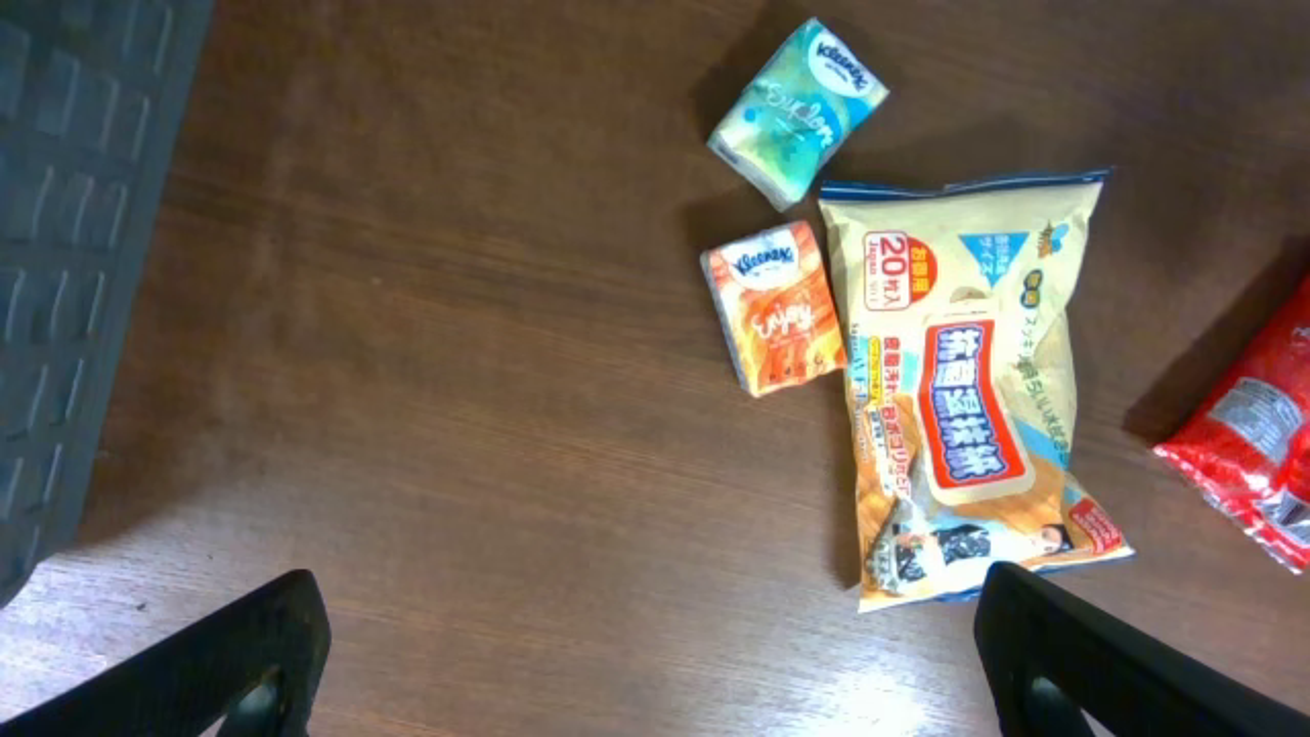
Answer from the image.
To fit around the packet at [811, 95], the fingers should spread 4.8 centimeters.
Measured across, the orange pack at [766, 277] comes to 5.4 centimeters.
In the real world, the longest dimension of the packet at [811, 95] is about 7.3 centimeters.
